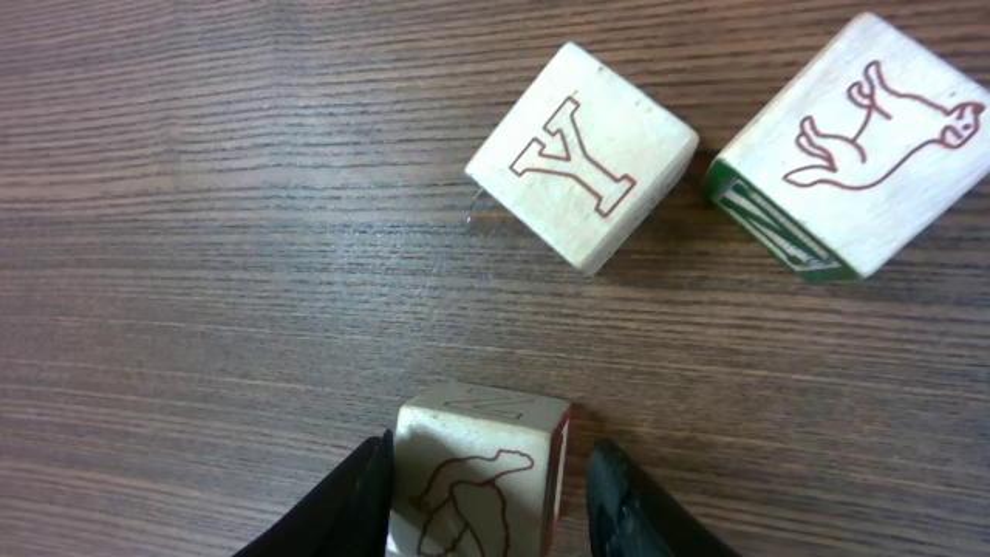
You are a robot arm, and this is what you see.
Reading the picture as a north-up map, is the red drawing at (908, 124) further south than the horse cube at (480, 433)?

No

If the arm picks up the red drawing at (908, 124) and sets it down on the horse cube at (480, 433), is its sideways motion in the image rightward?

No

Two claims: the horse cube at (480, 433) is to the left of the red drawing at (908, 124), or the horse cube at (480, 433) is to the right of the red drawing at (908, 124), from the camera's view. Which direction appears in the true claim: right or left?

Left

